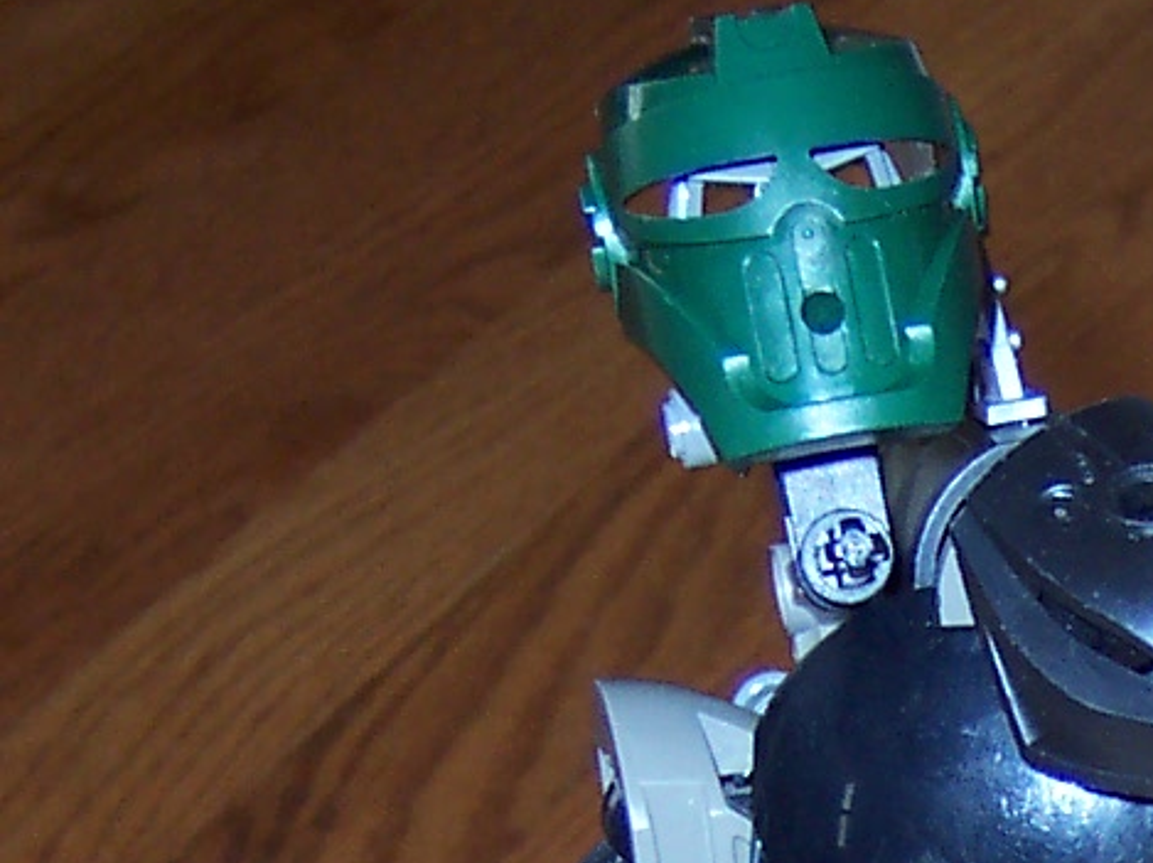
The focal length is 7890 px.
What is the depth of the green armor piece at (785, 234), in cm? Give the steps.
Endpoints: (782, 6), (782, 464)
Real size ≈ 3.5 cm
Size in pixels = 464 − 6 = 458 px
Depth = focal length × real size ÷ size in pixels = 7890 × 3.5 ÷ 458 = 60.3 cm
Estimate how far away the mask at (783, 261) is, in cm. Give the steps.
Endpoints: (783, 7), (783, 464)
Real size ≈ 3.5 cm
Size in pixels = 464 − 7 = 457 px
Depth = focal length × real size ÷ size in pixels = 7890 × 3.5 ÷ 457 = 60.4 cm
